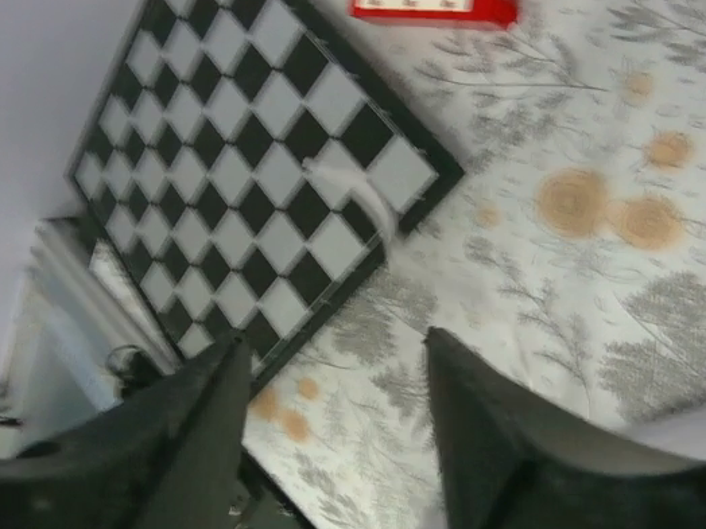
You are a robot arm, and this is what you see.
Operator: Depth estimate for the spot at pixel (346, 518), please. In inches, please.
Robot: 18.5 in
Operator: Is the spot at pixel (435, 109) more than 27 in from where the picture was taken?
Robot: No
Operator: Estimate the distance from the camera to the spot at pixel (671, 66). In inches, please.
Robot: 11.7 in
